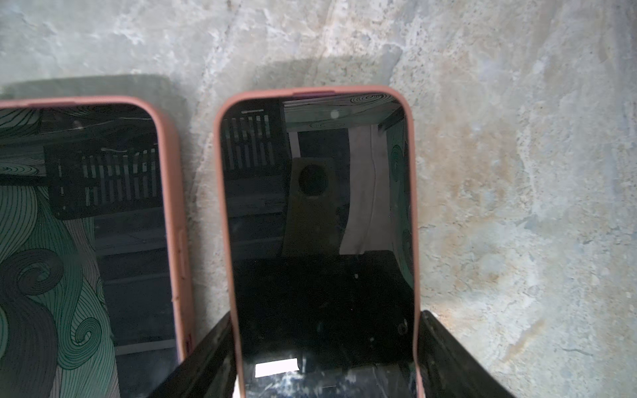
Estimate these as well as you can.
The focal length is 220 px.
Forward gap along the tool axis between gripper tips and the pink phone case at x=167, y=133? Tell me briefly.
Something like 2.3 cm.
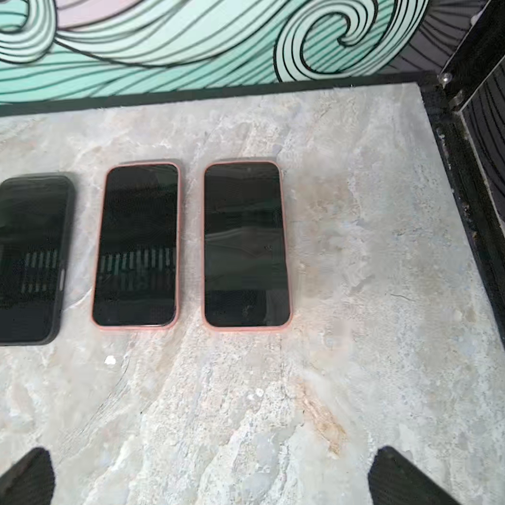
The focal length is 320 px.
Forward gap along the tool axis between gripper tips and the pink phone case at x=219, y=329? Tell me briefly.
Something like 15.8 cm.
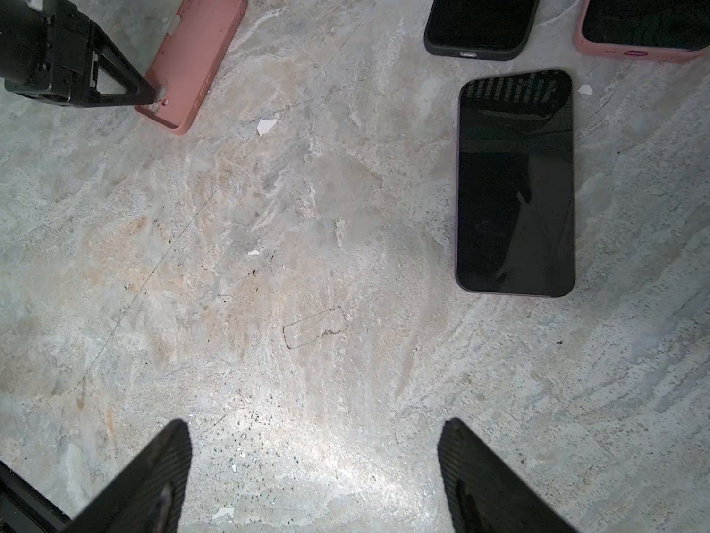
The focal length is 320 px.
Forward gap along the tool axis between gripper tips and the phone case at x=181, y=73? Tell me briefly.
Something like 32.2 cm.
